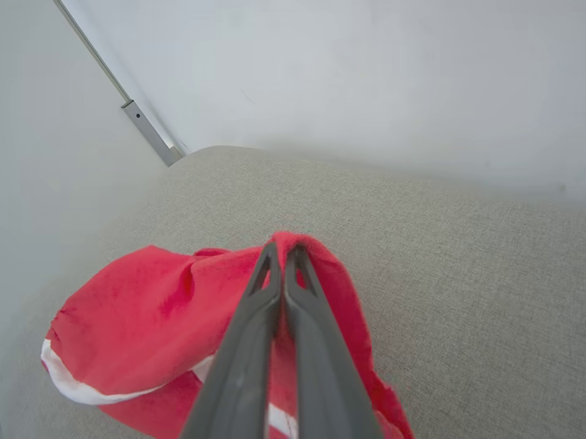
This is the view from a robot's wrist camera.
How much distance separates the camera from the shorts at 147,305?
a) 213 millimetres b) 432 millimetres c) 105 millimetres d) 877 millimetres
a)
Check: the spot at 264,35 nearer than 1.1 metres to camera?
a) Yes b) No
a)
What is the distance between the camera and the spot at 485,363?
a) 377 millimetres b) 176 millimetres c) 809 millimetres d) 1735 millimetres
b)
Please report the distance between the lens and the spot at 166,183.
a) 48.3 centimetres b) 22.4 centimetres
a)
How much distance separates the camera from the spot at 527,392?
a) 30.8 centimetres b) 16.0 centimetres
b)
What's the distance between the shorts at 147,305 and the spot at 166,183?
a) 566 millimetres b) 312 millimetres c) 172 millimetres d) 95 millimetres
b)
